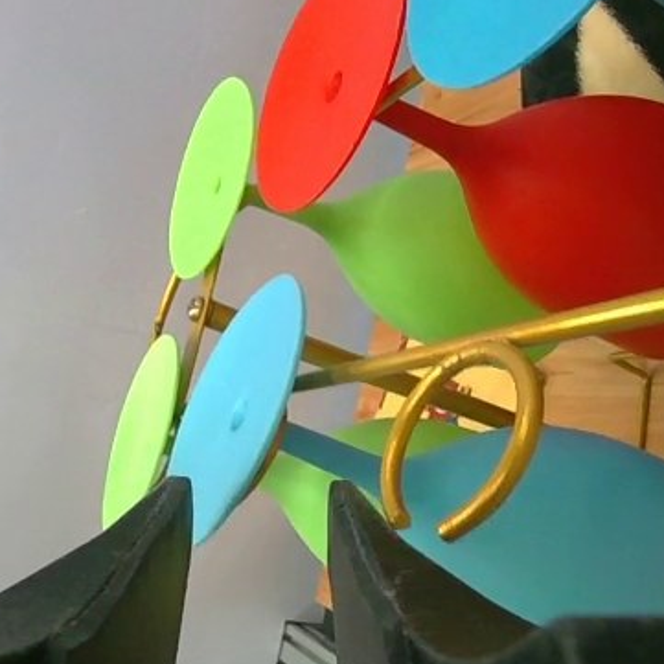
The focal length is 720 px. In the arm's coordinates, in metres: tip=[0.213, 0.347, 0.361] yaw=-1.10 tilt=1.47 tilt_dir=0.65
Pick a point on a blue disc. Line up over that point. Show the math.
Blue disc: at (234, 412)
Spot straight below the gripper: (556, 561)
Gap right in the picture ≈ -0.022 m
Gap up in the picture ≈ 0.032 m
Picture right, in the arm's axes = (cos(yaw), sin(yaw)) = (cos(-1.10), sin(-1.10)) = (0.454, -0.891)
Picture up, in the arm's axes = (-sin(yaw), cos(yaw)) = (0.891, 0.454)
Move = gap right × picture right + gap up × picture up = -0.022 × (0.454, -0.891) + 0.032 × (0.891, 0.454) = (0.019, 0.034) m
Target = tip + move = (0.213, 0.347) + (0.019, 0.034) = (0.232, 0.381) m
Length of the move = √(0.019² + 0.034²) = 0.039 m
Already lined up (within 0.02 m)? 0.039 ≥ 0.02, so no
